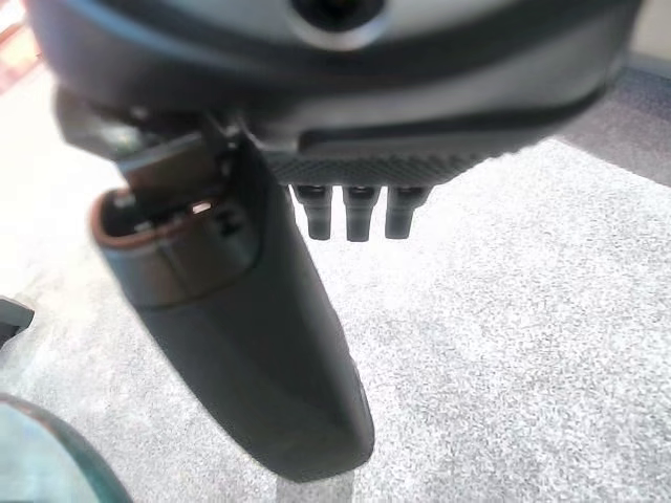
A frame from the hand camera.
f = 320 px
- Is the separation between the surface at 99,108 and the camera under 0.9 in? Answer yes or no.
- No
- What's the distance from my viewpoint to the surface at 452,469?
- 38.3 cm
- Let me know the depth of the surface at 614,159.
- 49.3 cm
